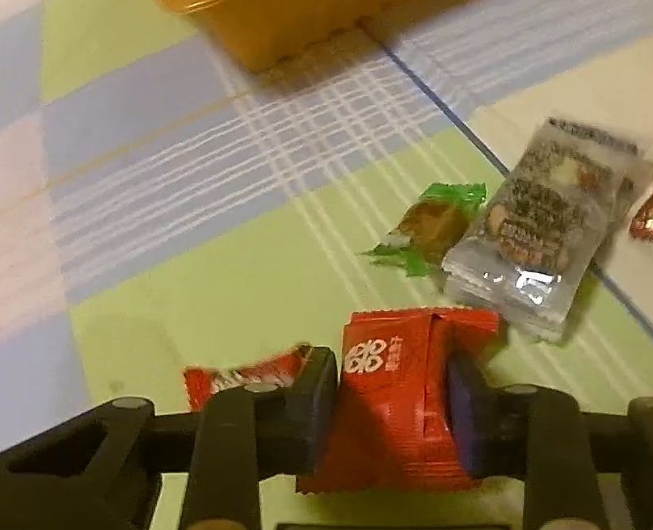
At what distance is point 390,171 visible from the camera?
0.785ft

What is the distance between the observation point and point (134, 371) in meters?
0.208

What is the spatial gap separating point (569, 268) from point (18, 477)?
15.9 cm

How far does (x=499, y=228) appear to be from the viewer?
0.187 m

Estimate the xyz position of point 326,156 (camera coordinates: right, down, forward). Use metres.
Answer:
(0.000, -0.045, 0.250)

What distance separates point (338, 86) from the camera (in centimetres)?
27.5

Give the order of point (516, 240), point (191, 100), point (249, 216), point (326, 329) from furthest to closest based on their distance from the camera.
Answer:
point (191, 100)
point (249, 216)
point (326, 329)
point (516, 240)

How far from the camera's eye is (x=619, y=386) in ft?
0.562

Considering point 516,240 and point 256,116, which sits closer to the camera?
point 516,240

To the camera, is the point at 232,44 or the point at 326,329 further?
the point at 232,44

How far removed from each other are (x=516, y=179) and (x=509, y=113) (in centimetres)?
6.1

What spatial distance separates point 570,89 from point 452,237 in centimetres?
10.5

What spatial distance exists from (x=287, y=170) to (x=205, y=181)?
36 mm

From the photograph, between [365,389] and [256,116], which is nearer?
[365,389]

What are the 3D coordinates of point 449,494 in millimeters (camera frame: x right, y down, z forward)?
(34, 67, 164)

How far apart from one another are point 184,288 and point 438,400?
117 mm

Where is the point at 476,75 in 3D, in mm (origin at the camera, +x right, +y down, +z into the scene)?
(68, -87, 261)

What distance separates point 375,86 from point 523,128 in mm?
73

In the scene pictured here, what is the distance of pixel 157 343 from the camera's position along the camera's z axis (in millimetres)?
213

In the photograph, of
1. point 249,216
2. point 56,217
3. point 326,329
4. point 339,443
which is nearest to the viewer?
point 339,443

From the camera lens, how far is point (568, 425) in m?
0.087

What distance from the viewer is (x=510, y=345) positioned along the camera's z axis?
0.188m

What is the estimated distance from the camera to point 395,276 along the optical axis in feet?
0.692
